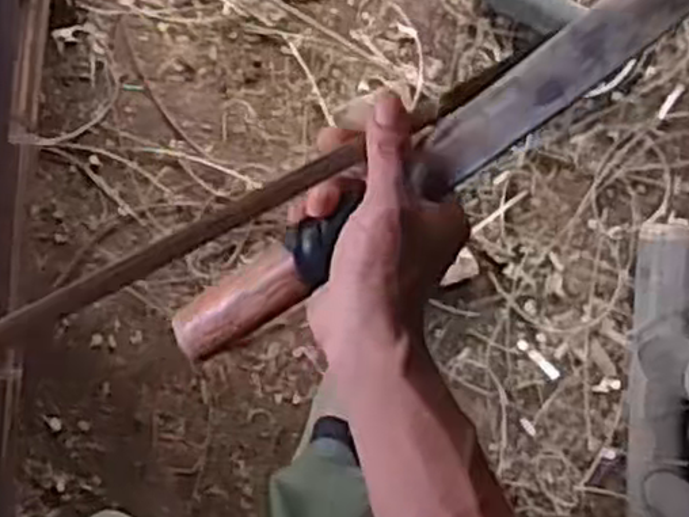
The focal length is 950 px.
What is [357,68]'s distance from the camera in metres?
1.34

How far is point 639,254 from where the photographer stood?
1310mm

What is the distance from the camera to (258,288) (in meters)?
0.50

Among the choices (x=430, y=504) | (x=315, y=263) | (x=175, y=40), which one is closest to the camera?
(x=430, y=504)

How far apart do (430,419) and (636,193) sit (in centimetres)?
100.3

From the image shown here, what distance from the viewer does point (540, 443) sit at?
1.37 meters

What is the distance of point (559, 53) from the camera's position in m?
0.47

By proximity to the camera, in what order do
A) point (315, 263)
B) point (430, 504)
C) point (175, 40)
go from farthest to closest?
point (175, 40), point (315, 263), point (430, 504)

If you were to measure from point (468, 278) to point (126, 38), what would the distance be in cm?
58.9

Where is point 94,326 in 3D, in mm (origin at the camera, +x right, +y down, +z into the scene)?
(-356, 97, 1338)

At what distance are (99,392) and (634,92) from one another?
85.8cm

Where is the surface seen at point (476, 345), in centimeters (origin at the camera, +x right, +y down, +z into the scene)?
(18.4, 12.1, 135.4)

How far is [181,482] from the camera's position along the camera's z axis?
4.447 feet

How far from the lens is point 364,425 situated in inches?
18.03

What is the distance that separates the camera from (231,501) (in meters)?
1.36

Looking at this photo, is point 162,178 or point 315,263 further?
point 162,178

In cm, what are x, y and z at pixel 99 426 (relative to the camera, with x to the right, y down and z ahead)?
(-34.9, 24.0, 134.8)

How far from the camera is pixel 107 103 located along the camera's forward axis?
1331mm

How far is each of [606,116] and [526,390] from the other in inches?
15.70

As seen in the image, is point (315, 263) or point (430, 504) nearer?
point (430, 504)

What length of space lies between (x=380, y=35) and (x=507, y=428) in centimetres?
57.8

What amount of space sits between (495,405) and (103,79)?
0.72 m
